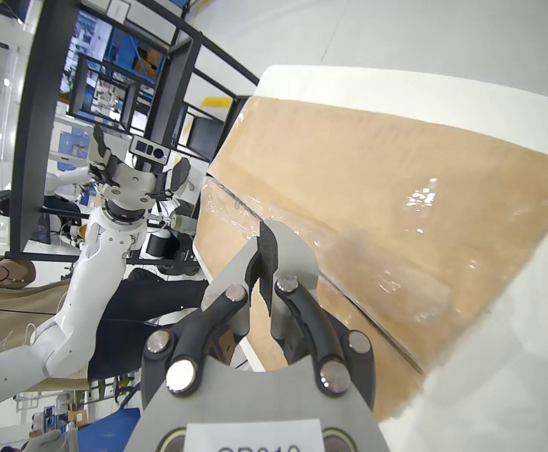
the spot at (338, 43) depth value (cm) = 108
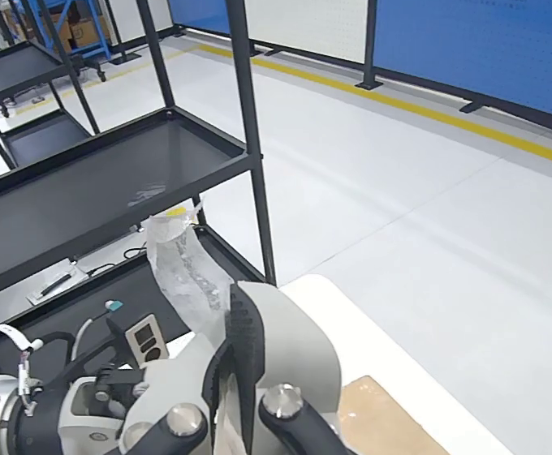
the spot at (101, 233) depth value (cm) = 60
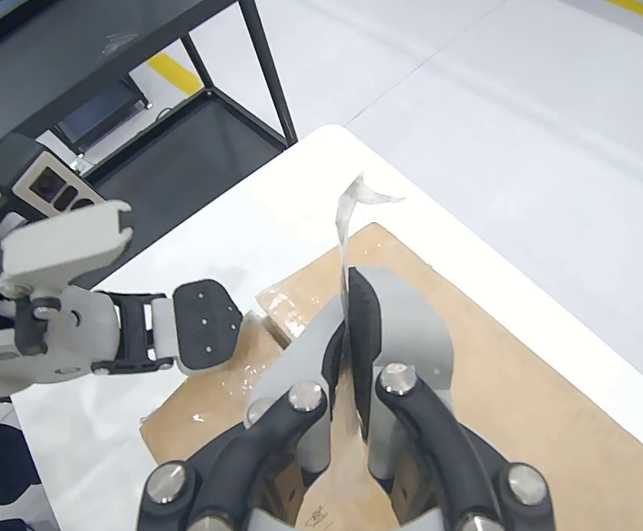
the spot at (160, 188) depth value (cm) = 85
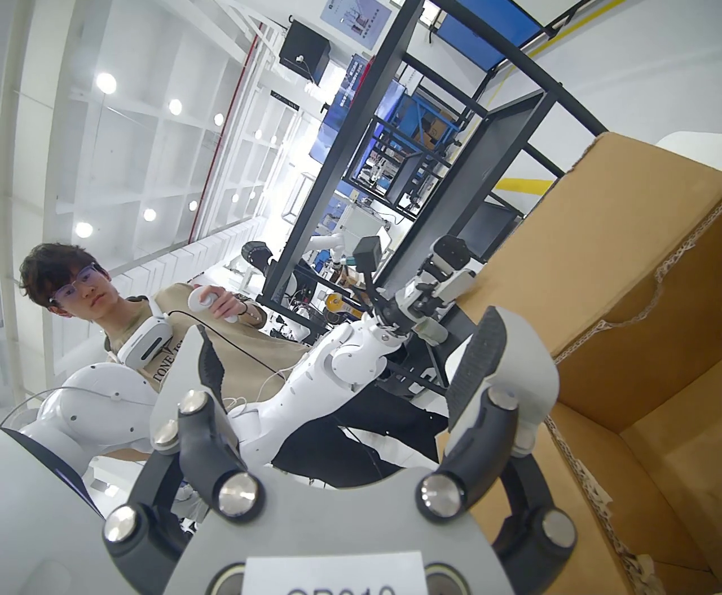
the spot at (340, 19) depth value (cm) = 308
